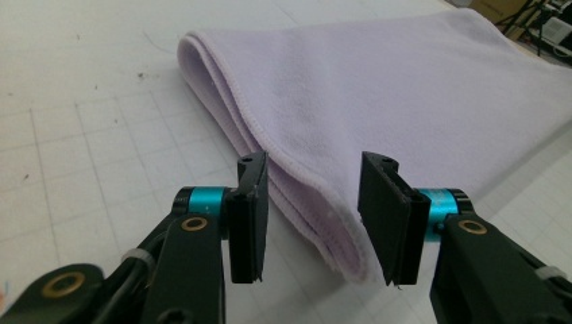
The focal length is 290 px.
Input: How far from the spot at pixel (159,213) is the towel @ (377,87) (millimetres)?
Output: 182 millimetres
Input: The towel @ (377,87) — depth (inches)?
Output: 9.0 inches
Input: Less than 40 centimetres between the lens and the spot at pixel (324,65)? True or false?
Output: true
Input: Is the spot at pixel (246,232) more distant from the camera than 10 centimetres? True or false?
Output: false
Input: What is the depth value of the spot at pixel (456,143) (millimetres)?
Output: 208 millimetres
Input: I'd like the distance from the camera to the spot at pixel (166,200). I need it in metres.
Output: 0.132 metres
